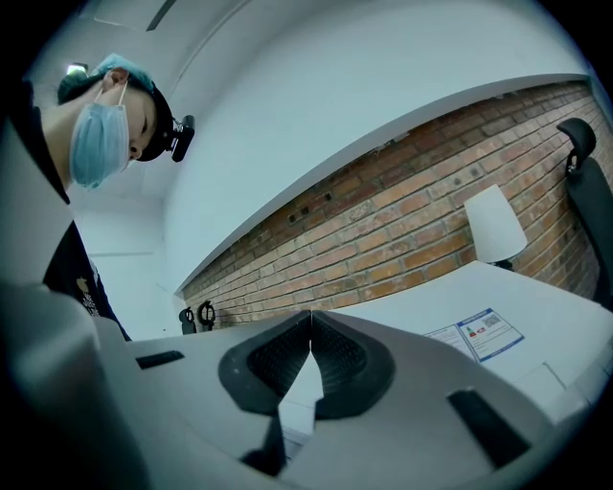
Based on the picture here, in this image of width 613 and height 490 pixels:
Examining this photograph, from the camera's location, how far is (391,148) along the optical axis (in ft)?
1.455

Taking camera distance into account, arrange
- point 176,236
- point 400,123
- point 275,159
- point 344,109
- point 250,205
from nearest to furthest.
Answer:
point 400,123 → point 344,109 → point 275,159 → point 250,205 → point 176,236

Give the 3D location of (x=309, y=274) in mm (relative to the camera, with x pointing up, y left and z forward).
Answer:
(-148, 2, 620)

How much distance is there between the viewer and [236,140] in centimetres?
68.8

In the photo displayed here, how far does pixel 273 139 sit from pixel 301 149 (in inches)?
7.10

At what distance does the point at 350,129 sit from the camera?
1.249ft

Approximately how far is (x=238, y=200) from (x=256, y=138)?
1.050 feet

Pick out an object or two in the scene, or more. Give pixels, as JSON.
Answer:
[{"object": "masked person", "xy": [101, 124]}, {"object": "sticker", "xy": [489, 334]}]

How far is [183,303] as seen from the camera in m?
1.656

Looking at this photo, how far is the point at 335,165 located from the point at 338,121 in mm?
152

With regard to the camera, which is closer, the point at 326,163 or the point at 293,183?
the point at 326,163

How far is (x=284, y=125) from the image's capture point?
508 millimetres

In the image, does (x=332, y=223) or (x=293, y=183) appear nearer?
(x=293, y=183)

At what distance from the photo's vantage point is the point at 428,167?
386 mm

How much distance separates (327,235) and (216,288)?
107.1cm

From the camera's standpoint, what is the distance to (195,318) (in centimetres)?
138.2

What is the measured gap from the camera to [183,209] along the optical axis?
1157 mm

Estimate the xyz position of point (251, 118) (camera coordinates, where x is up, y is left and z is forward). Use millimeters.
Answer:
(678, 327, 628)
